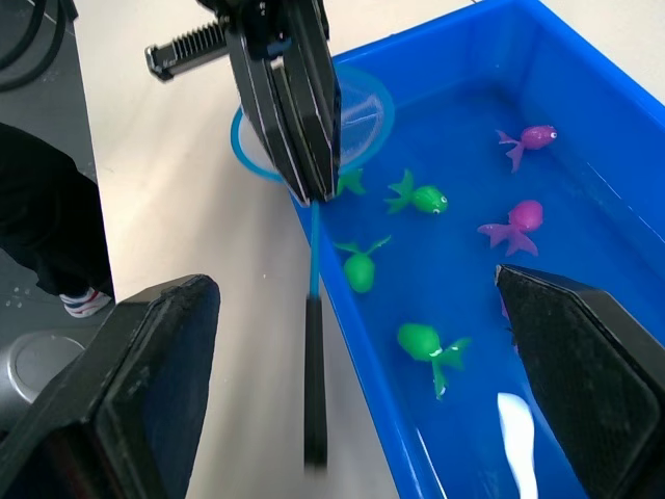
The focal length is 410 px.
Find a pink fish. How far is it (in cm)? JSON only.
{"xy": [525, 217], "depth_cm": 23.0}
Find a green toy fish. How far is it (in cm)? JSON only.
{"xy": [358, 267], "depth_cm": 23.0}
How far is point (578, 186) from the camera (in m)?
0.244
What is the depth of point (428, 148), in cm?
27.3
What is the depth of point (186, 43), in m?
0.145
